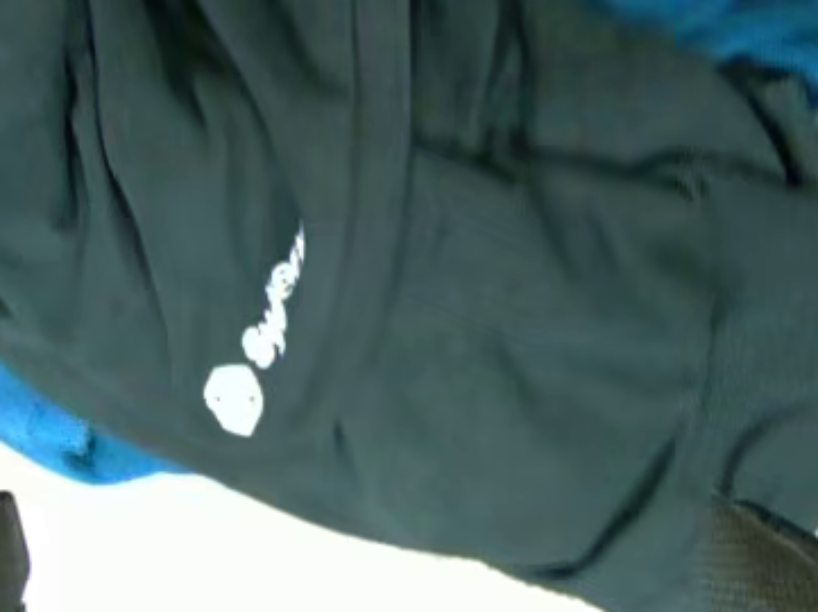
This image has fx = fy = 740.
### Considering only the image, should the black garment seen at (594, 309) be slid left or right to align with the gripper?
Left.

### In the picture, would the black garment seen at (594, 309) be moved right or left to get to the small white logo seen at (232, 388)?
Left.

### would the gripper's fingertips end up short of the black garment seen at (594, 309) after going 15 centimeters forward?
Nope.

